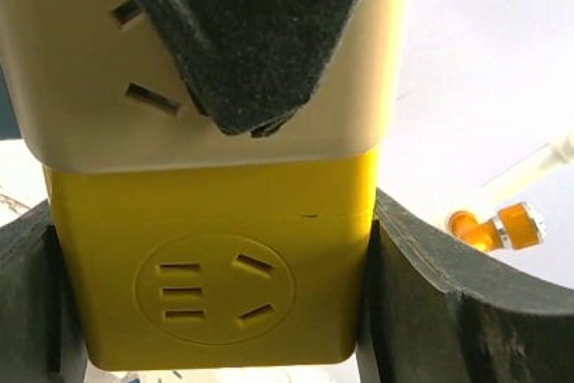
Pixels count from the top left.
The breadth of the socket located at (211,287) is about 2.9 cm.
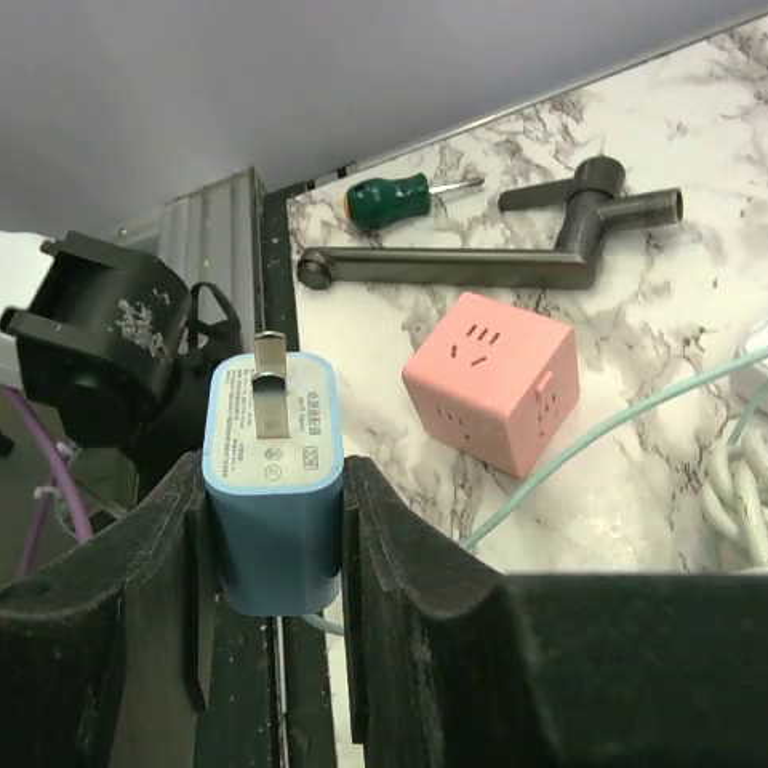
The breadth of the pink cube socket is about 8.1 cm.
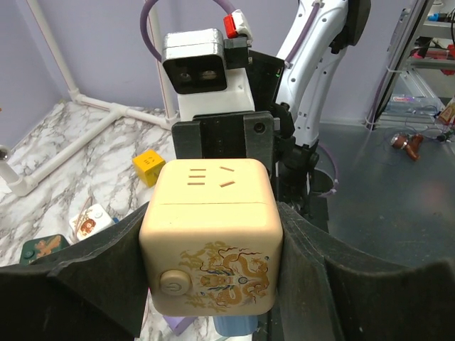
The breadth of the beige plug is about 5.3 cm.
